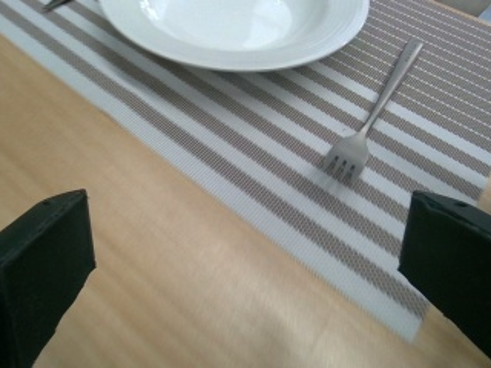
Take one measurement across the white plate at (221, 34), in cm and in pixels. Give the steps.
True size ~ 15.8 cm
Edge pixels: (125, 36), (355, 36)
Size in pixels = 355 - 125 = 230 px
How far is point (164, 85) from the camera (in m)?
0.250
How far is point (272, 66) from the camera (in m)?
0.211
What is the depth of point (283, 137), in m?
0.228
